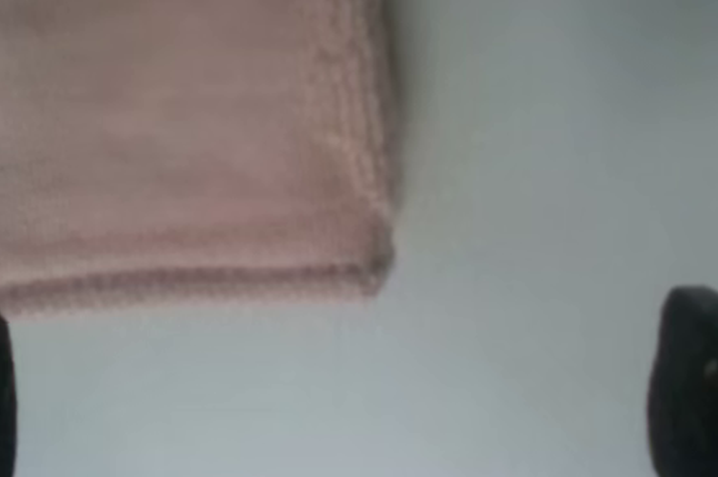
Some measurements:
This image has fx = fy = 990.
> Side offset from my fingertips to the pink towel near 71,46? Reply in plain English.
Measured left/right from the fingertips, the pink towel near 71,46 sits 0.036m left.
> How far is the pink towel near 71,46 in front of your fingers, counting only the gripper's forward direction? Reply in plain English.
The pink towel near 71,46 lies ahead of the gripper tips, along the gripper axis, by 0.036m.
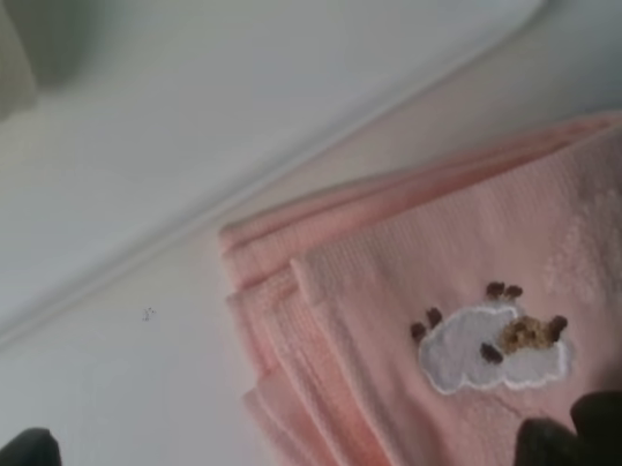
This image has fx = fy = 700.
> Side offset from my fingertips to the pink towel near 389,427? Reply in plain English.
Measured left/right from the fingertips, the pink towel near 389,427 sits 0.039m right.
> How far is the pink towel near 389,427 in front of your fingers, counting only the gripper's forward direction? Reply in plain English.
The pink towel near 389,427 lies ahead of the gripper tips, along the gripper axis, by 0.087m.
